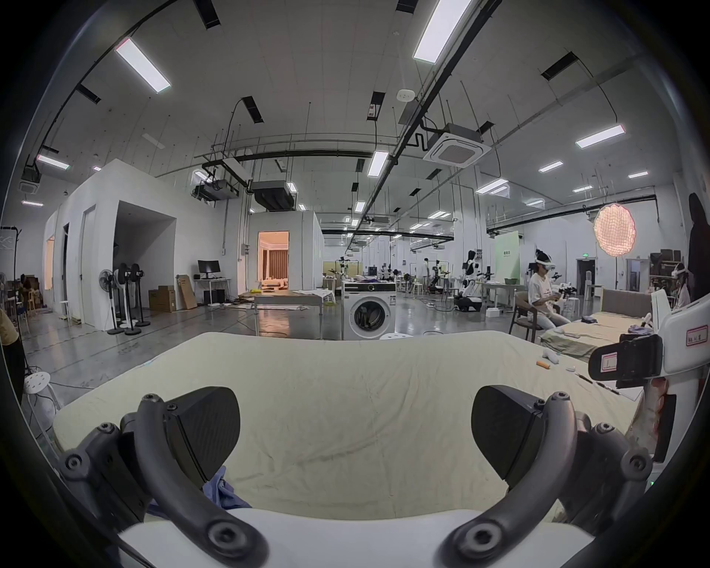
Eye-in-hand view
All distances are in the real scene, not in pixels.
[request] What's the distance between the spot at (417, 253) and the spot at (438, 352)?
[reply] My estimate is 8.449m.
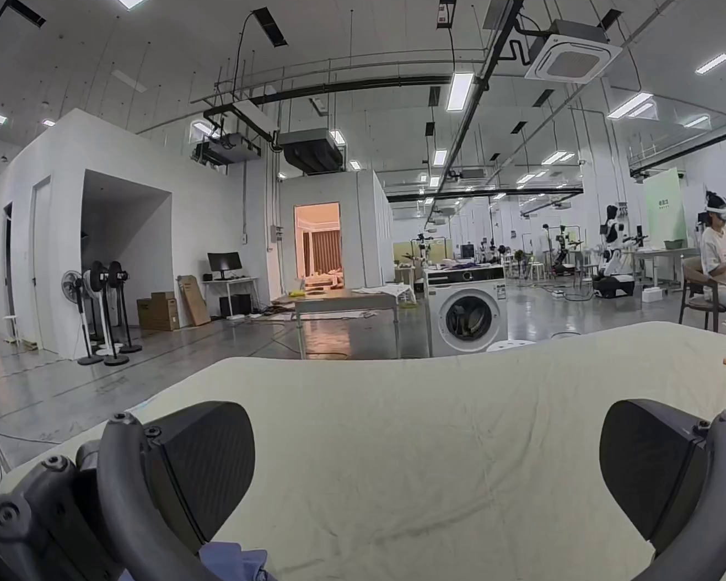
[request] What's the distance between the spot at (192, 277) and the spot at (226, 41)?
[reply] My estimate is 4.605m.
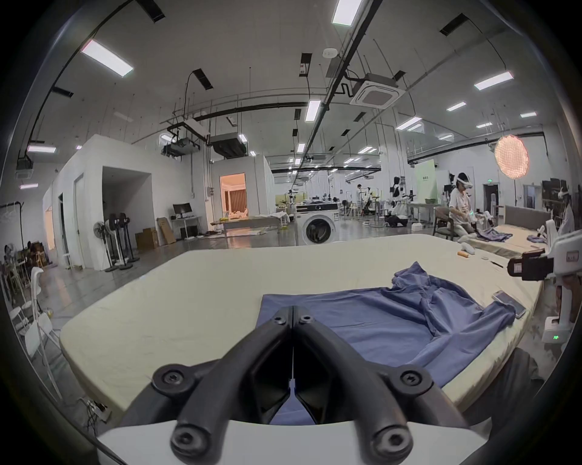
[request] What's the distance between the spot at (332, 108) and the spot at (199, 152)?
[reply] My estimate is 6.197m.
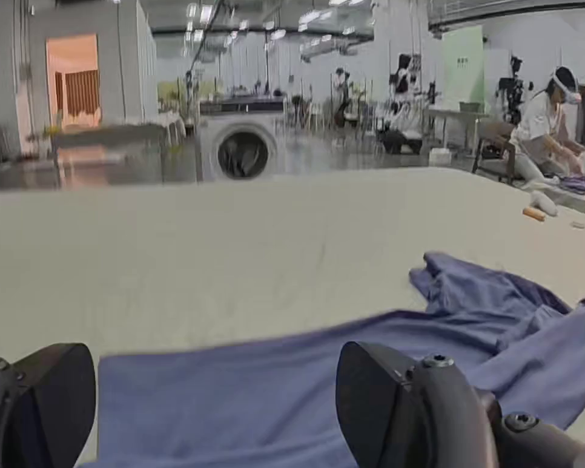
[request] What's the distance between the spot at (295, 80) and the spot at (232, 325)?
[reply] My estimate is 8.759m.
